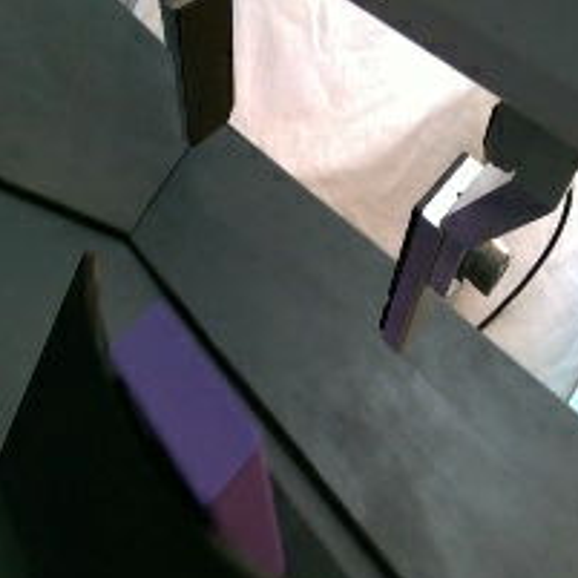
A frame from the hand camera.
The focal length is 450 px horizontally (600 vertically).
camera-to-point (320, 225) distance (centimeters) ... 50.3
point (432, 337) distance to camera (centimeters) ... 42.2
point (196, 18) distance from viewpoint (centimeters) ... 13.2
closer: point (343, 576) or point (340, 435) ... point (343, 576)
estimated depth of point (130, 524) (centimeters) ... 13.0
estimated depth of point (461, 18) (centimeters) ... 7.0
